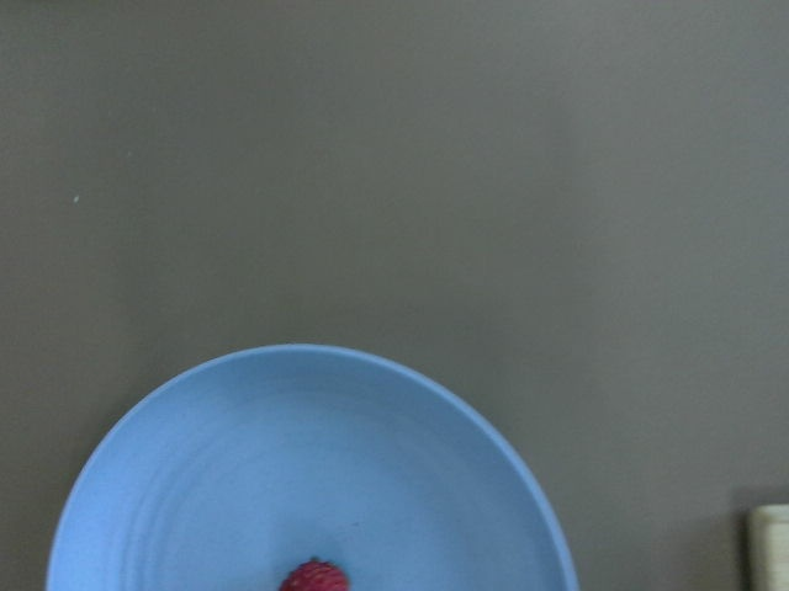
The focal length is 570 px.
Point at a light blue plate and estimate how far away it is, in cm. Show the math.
Position in the image: (273, 458)
Opposite edges: (85, 467), (524, 467)
Size in pixels = 524 - 85 = 439 px
Real size ≈ 18.1 cm
Distance = focal length * real size / size in pixels = 570 * 18.1 / 439 = 23.5 cm
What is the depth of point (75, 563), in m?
0.241
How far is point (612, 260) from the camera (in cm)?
23.6
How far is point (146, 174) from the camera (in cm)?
26.9
